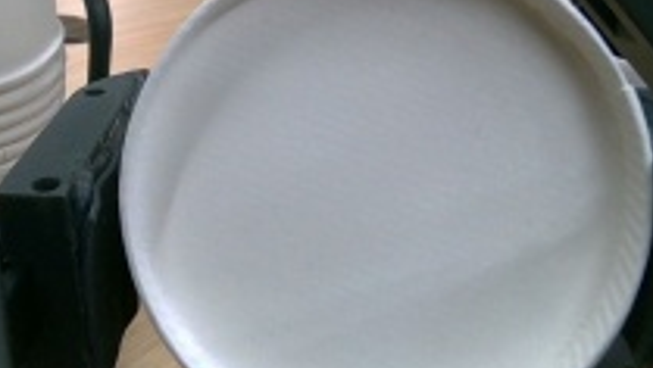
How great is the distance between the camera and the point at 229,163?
8.5 centimetres

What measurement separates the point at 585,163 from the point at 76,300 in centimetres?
6.3

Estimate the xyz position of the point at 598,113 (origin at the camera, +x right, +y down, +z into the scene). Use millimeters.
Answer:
(33, -9, 86)

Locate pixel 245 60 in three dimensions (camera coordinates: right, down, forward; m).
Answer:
(-0.010, -0.016, 0.084)

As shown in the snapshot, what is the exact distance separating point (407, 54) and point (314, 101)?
0.01m

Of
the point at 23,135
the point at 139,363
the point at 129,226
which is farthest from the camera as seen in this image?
the point at 139,363

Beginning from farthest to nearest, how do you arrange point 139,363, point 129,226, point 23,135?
point 139,363 → point 23,135 → point 129,226

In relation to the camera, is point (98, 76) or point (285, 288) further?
point (98, 76)

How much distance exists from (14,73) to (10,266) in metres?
0.12

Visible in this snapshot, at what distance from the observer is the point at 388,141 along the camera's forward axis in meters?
0.09

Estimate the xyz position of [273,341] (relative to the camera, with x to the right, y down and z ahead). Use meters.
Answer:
(-0.007, 0.019, 0.085)

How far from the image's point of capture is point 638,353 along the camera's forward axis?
0.09 m

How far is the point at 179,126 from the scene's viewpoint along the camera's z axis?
84 mm

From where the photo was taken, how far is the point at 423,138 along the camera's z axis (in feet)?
0.28

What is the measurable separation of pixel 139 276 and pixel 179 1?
0.49 meters

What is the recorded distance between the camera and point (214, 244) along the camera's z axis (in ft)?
0.28

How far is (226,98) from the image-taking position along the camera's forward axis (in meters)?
0.08

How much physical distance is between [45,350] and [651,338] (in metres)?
0.07

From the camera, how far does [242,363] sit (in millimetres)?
85

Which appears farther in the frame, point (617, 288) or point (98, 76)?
point (98, 76)

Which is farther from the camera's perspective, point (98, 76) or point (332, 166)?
point (98, 76)

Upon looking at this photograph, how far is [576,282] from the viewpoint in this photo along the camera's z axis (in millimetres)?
85

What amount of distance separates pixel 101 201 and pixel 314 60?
0.102 feet
